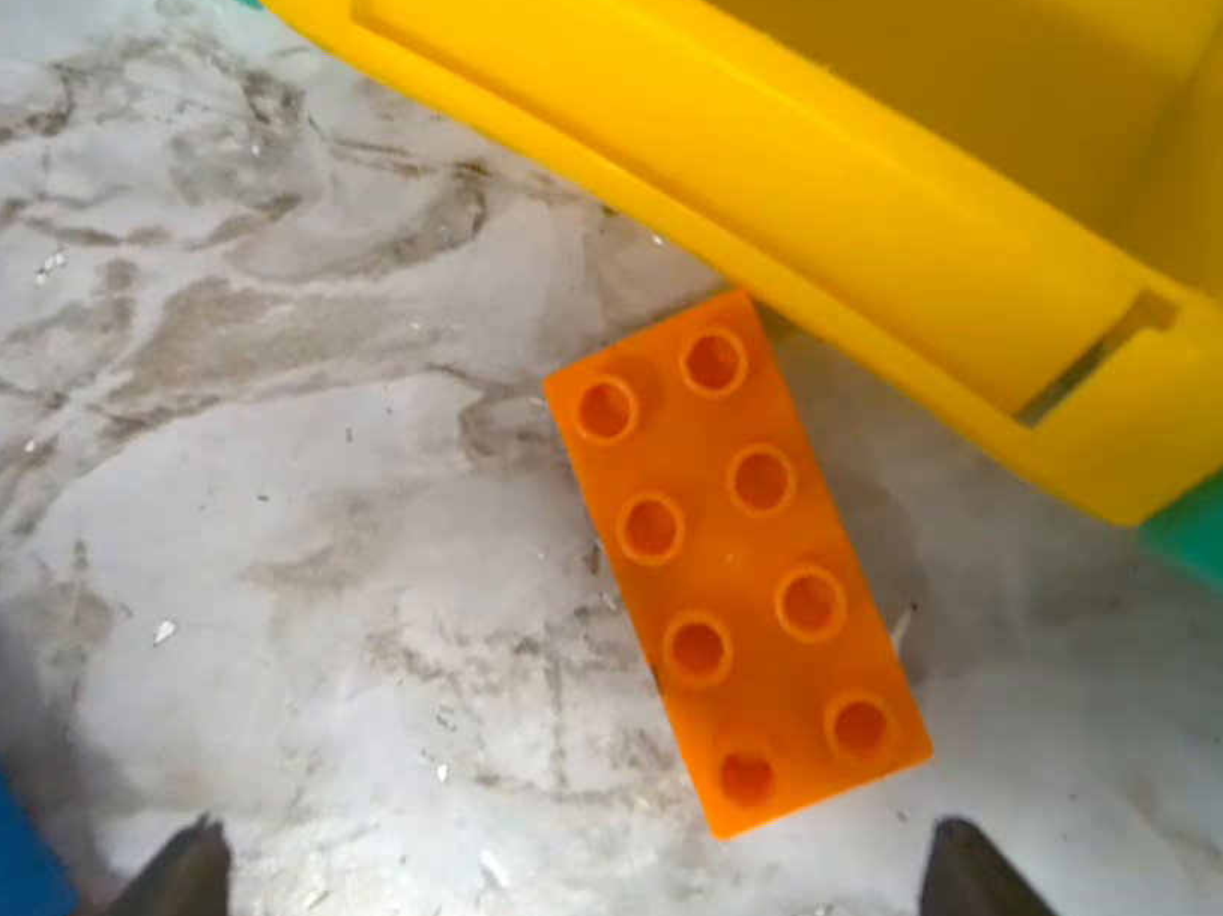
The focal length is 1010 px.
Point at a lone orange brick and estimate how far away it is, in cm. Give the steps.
Pixel: (735, 562)
Edges: (623, 606), (842, 522)
Size in the image = √((842 − 623)² + (606 − 522)²) = 235 px
True size ≈ 3.2 cm
Depth = focal length × true size ÷ size in the image = 1010 × 3.2 ÷ 235 = 13.8 cm
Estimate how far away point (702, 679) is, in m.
0.135
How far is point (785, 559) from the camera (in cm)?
13.9
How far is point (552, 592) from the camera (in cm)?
15.2
